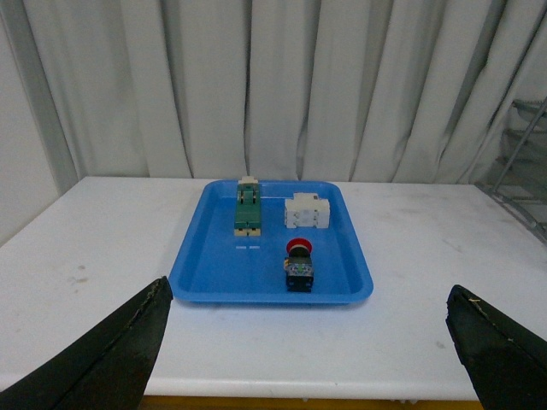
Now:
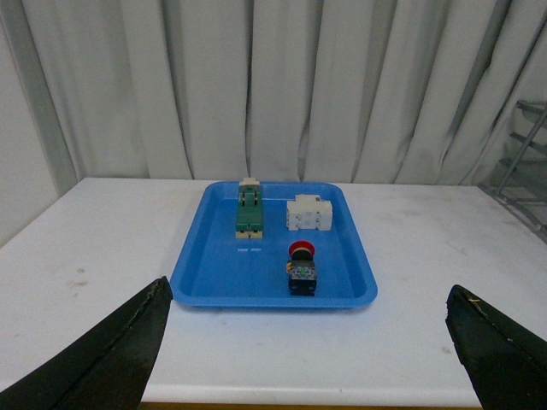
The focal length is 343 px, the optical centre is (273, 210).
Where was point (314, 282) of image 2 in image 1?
[310, 278]
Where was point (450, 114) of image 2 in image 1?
[447, 113]
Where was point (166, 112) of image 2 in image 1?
[165, 111]
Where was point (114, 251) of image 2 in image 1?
[114, 248]
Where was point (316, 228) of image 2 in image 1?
[314, 226]
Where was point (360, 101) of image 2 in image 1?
[357, 100]
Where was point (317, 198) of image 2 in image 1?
[315, 196]
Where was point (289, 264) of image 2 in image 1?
[286, 261]
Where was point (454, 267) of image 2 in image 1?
[450, 264]
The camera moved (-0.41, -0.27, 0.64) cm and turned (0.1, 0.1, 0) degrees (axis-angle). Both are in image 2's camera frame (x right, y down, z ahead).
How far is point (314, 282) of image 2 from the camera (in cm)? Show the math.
Match in image 1: (310, 278)
Lens distortion: small
Without the rotation = (310, 278) rotated by (-0.1, -0.1, 0) degrees = (309, 279)
Parallax in x = 309 - 314 = -5 px, too small to triangulate
Depth by eye ~ 44.0 cm
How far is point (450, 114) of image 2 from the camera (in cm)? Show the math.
Match in image 1: (447, 113)
Lens distortion: small
Without the rotation = (447, 113) rotated by (-0.1, -0.1, 0) degrees = (446, 114)
Parallax in x = 446 - 450 = -4 px, too small to triangulate
Depth by eye ~ 64.5 cm
